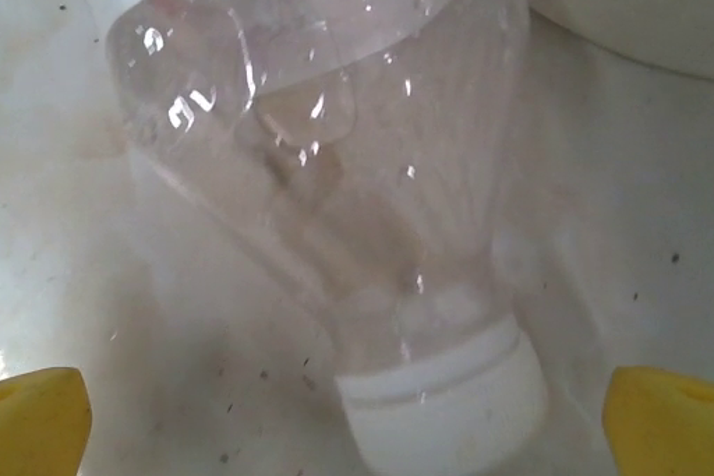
### From this photo, how wide is the white cap at x=438, y=419?
1.7 cm

### How long would the white cap at x=438, y=419 be if I held it up to a ruler?
2.9 cm

### camera to the white cap at x=438, y=419 distance pls
7.3 cm

